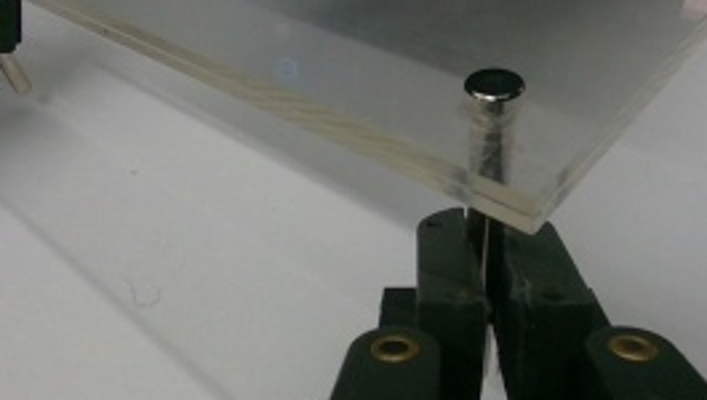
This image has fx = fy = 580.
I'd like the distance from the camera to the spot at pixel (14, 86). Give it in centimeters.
25.8
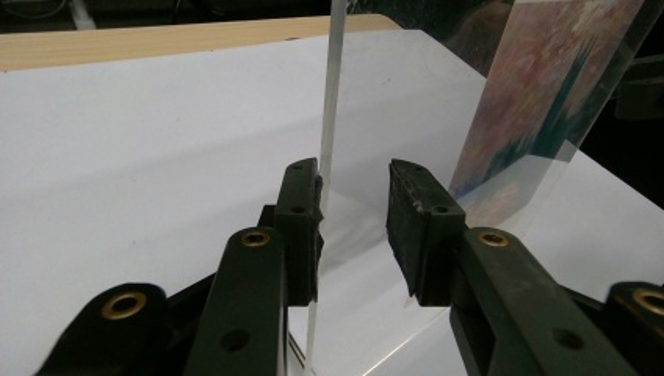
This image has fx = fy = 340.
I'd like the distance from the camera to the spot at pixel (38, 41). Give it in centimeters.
38.0
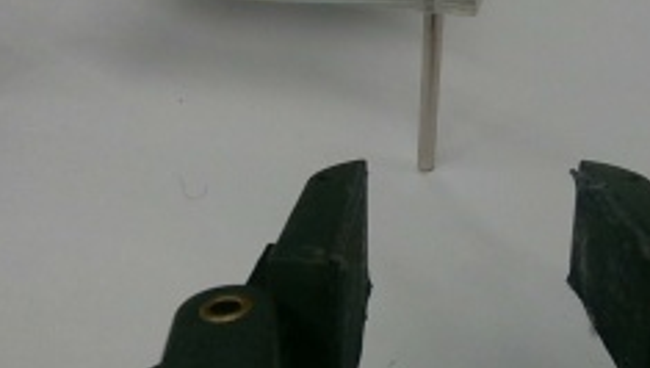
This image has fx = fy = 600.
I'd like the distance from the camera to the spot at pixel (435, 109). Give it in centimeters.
19.2
